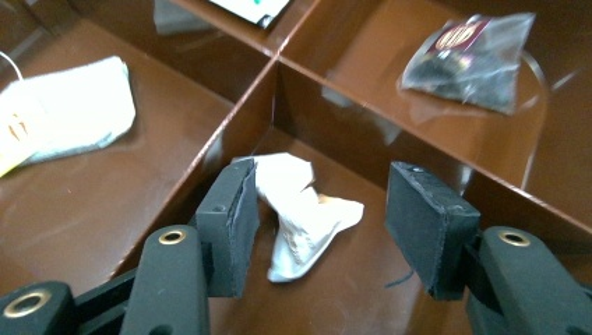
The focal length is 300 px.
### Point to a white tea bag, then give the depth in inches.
<69, 116>, 5 inches

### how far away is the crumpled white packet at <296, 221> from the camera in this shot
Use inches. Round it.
4

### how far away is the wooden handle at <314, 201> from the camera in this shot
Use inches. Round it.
Not in the image

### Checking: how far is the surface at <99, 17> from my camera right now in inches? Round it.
6

